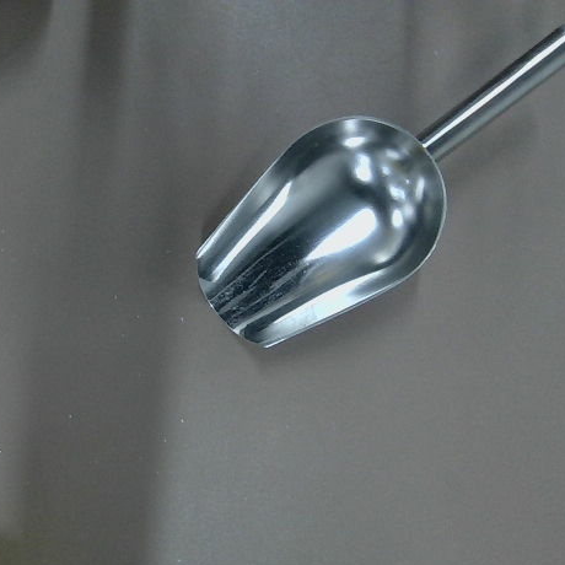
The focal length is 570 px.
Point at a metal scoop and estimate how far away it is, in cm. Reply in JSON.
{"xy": [321, 253], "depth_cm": 32.6}
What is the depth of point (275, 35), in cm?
35.3
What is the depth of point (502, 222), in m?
0.346
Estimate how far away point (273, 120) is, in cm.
35.3
